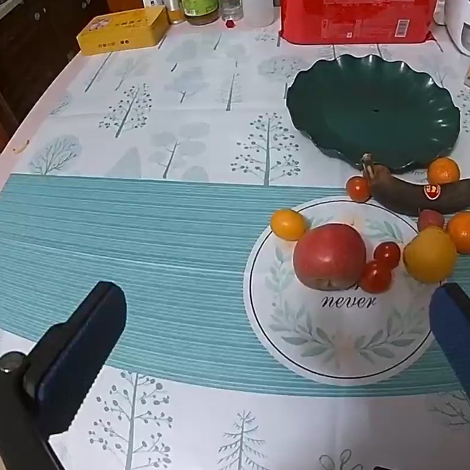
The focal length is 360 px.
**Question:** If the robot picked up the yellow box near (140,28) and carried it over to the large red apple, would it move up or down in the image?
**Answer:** down

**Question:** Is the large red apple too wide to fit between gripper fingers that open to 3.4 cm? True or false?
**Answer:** true

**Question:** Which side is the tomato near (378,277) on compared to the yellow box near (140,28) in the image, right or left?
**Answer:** right

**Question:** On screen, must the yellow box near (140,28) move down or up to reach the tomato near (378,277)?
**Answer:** down

